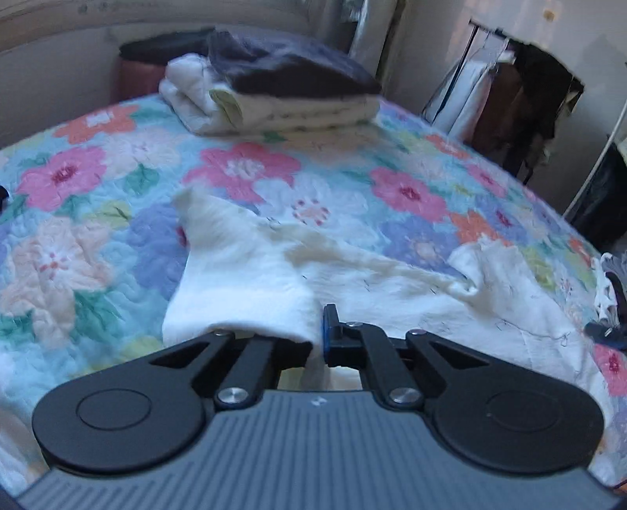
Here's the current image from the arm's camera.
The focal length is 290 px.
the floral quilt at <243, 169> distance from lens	0.426 m.
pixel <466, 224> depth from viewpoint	0.500 m.
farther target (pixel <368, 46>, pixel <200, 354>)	Pixel <368, 46>.
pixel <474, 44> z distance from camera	0.977 m.
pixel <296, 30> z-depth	1.098 m.
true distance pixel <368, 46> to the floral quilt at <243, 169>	1.145 m.
